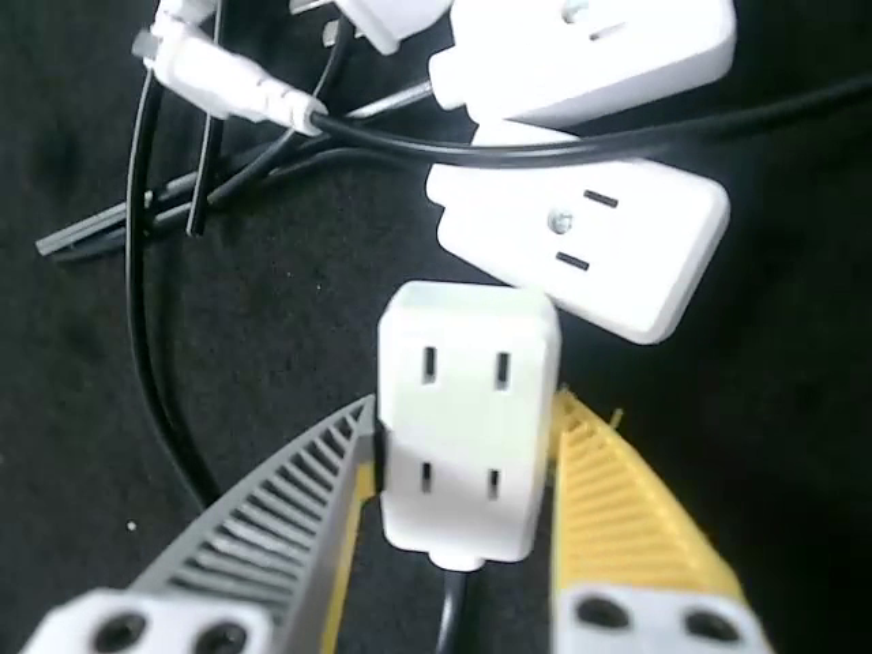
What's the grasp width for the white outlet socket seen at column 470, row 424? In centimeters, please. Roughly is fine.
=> 3 cm
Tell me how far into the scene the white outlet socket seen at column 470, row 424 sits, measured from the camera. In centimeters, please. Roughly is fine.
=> 11 cm
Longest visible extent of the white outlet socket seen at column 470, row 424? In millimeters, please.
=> 56 mm
